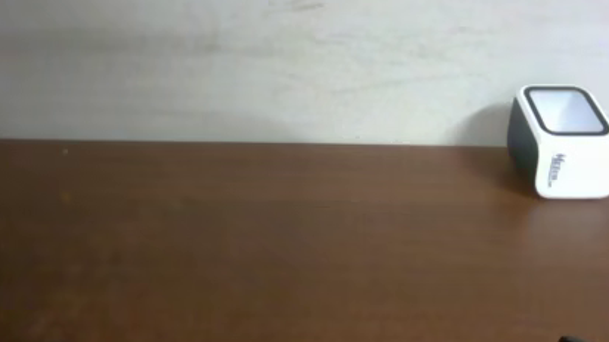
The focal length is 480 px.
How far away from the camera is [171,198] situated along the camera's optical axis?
0.501 metres

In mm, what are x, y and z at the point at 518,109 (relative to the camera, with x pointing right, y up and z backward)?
(240, 68, -533)

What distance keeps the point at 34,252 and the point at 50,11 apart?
325 mm

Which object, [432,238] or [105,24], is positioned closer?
[432,238]

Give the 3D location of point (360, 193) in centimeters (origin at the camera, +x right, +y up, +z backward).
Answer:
(5.9, -2.4, -50.1)

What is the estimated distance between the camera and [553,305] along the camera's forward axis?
342 mm

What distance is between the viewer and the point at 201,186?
1.716 ft

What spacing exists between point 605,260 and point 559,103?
0.195 metres

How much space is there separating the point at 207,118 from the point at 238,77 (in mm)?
71

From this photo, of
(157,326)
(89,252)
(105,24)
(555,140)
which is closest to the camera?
(157,326)

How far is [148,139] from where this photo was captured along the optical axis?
654mm

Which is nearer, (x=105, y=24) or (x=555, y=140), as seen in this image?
(x=555, y=140)

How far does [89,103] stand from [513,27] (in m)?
0.536

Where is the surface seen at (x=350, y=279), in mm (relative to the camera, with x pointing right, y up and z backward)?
(37, -86, -376)

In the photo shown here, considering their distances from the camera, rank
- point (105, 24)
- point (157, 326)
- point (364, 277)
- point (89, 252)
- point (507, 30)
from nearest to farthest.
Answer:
1. point (157, 326)
2. point (364, 277)
3. point (89, 252)
4. point (507, 30)
5. point (105, 24)

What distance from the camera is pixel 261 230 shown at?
1.457 feet

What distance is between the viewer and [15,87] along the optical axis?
0.640m

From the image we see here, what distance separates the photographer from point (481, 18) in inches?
21.68

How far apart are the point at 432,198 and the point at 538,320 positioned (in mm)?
181

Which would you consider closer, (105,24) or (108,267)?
(108,267)

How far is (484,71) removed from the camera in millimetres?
575

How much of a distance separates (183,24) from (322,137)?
21.8 centimetres

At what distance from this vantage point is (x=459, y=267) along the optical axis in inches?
15.21
